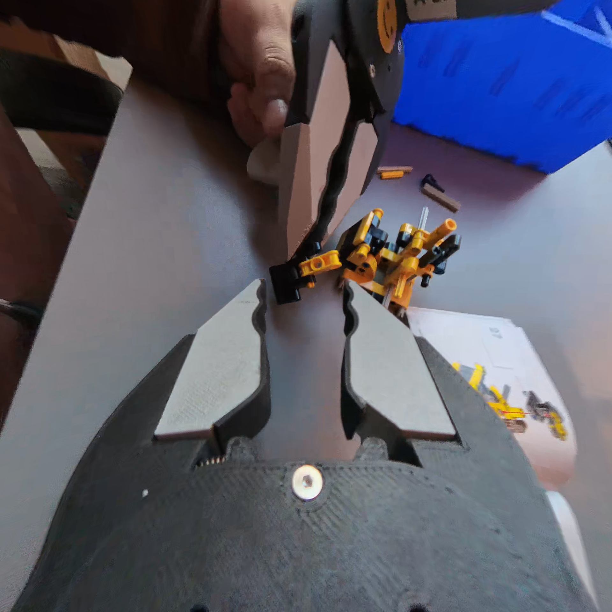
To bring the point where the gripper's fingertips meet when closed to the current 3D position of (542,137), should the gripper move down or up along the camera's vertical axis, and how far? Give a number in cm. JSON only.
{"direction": "up", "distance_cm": 15.6}

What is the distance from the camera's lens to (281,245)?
0.14m

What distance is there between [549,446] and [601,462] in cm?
7.5

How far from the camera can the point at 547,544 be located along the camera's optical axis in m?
0.04

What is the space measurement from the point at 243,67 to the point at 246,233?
0.353 feet

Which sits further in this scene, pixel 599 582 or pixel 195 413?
pixel 599 582

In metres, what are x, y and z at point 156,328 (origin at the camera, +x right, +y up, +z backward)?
(-0.089, -0.013, -0.153)

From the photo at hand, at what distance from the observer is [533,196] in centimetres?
28.0

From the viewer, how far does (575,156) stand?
271 mm

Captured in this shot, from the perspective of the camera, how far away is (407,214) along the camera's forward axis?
23.0 cm

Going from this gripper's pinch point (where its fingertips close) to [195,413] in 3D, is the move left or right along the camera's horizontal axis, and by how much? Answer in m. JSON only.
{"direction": "left", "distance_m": 0.028}

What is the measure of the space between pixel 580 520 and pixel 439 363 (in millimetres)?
203

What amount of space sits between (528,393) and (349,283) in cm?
15.0

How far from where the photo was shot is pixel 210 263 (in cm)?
17.4

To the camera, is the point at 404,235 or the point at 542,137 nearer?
the point at 404,235

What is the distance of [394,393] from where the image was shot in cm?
7.2

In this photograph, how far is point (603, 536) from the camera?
169 mm

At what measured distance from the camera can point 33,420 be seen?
4.94 inches

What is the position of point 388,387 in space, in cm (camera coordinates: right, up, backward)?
(2.4, -2.4, -7.4)

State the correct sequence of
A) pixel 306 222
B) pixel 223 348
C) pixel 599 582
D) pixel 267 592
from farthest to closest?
pixel 599 582 → pixel 306 222 → pixel 223 348 → pixel 267 592

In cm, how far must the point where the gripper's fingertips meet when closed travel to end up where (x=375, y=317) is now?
6.0

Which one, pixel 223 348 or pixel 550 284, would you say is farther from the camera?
pixel 550 284

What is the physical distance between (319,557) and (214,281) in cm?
15.5

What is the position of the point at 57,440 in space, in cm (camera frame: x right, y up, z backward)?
(-12.1, -6.6, -12.5)

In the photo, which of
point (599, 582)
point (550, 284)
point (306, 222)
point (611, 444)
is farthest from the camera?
point (550, 284)

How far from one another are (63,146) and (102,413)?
104.7cm

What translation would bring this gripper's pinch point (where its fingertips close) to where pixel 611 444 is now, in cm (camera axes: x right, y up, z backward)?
(23.2, -11.9, -4.1)
